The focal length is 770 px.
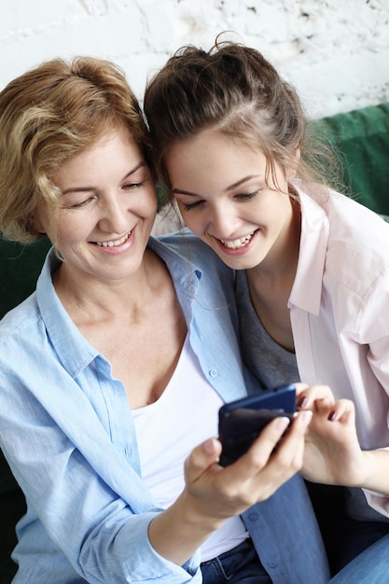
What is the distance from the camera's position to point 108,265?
132 cm

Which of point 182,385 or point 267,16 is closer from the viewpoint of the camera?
point 182,385

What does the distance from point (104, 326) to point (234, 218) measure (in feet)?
1.17

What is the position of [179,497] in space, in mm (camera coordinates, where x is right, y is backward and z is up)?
(-21, -1083, -290)

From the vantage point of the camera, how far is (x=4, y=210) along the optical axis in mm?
1310

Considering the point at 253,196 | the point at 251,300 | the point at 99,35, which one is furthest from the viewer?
the point at 99,35

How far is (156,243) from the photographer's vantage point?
5.01 ft

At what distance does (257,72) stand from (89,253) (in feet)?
1.35

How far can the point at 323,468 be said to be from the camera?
3.87 ft

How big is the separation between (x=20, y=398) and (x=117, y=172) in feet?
1.36

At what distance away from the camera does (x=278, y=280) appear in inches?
56.2

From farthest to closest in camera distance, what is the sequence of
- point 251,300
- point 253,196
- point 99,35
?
1. point 99,35
2. point 251,300
3. point 253,196

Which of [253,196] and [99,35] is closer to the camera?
[253,196]

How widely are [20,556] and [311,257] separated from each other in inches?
31.4

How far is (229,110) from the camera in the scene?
121cm

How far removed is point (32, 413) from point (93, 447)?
0.39 feet

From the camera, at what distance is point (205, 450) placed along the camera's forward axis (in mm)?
970

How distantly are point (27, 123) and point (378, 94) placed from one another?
121 centimetres

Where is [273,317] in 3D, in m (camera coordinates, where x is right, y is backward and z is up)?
(0.15, -1.46, -0.05)

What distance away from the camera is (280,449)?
0.95 meters

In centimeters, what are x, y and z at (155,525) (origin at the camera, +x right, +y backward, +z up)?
(-6, -115, -35)

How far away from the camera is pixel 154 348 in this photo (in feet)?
4.75
